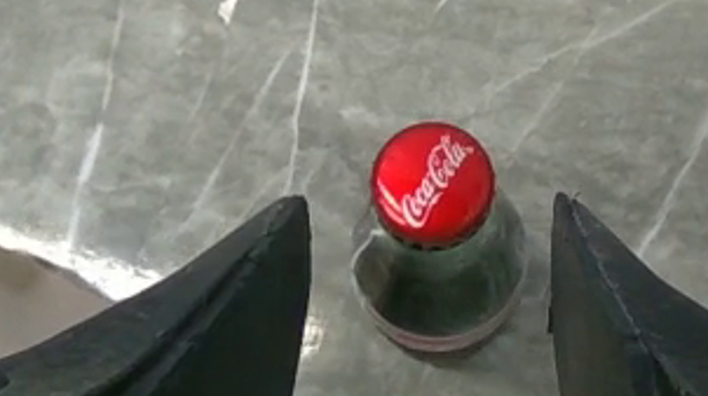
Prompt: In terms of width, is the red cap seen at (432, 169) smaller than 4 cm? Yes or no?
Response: yes

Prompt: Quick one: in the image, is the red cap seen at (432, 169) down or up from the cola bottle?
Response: up

